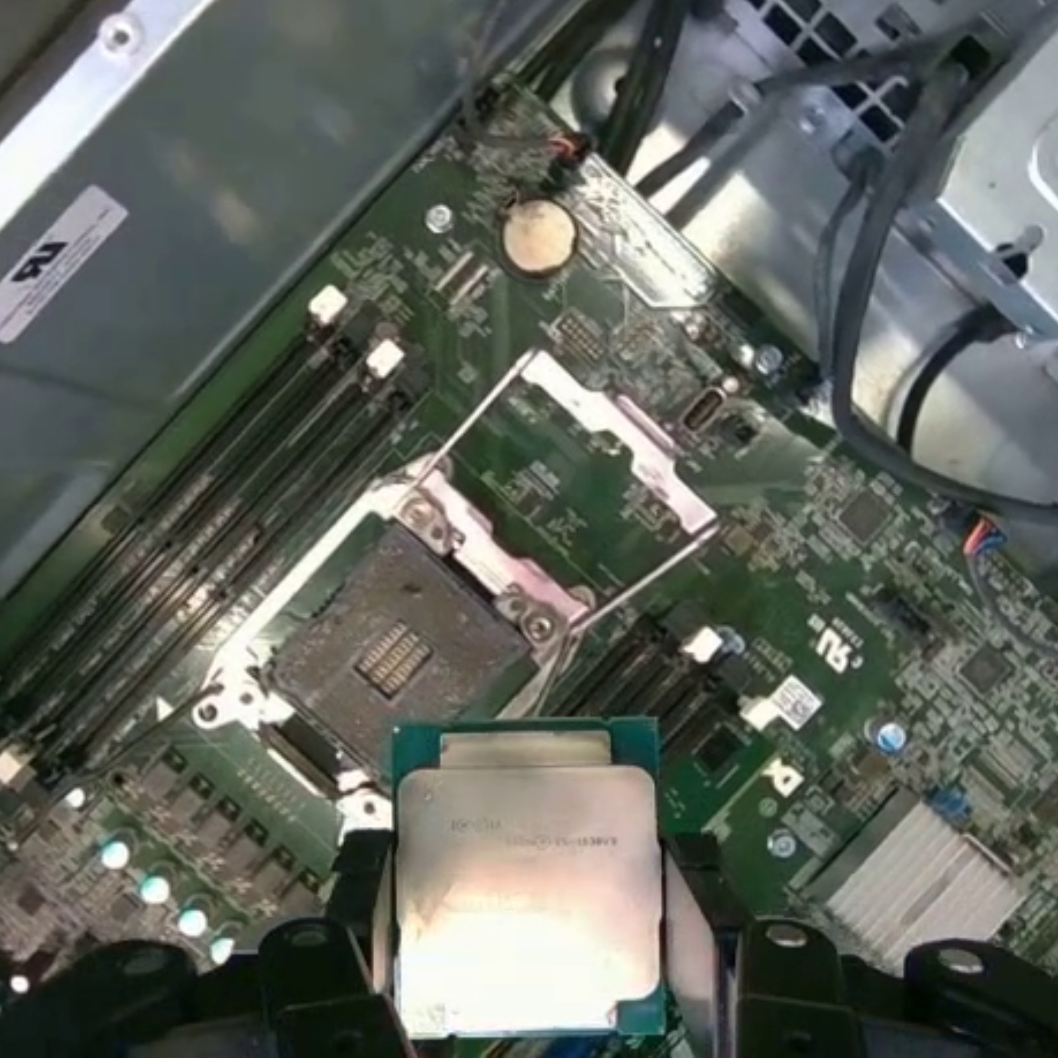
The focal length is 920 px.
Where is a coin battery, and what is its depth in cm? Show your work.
Location: (542, 233)
Opposite edges: (540, 199), (540, 275)
Size in the image = 275 - 199 = 76 px
Actual size ≈ 2.1 cm
Distance = focal length · actual size / size in the image = 920 · 2.1 / 76 = 25.4 cm
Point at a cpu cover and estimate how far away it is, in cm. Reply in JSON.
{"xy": [570, 399], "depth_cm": 25.8}
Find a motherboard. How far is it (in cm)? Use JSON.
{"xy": [895, 646], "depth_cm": 26.5}
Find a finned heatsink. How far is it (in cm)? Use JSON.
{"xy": [916, 877], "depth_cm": 25.9}
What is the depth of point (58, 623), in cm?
25.4
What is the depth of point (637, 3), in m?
0.269
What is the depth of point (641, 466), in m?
0.260
